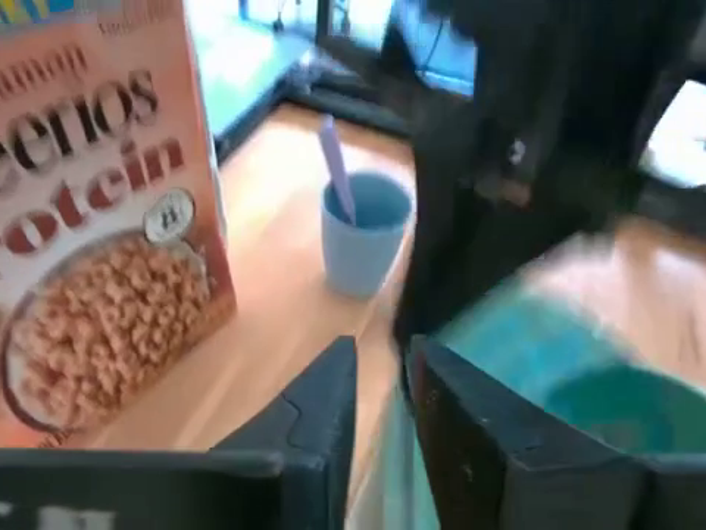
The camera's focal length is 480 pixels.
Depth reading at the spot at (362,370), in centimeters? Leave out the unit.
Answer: 41.8
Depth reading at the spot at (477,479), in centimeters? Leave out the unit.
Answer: 6.7
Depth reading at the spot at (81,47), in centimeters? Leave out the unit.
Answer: 21.1
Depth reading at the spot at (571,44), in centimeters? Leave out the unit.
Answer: 12.5
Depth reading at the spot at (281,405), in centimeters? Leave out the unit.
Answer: 7.1
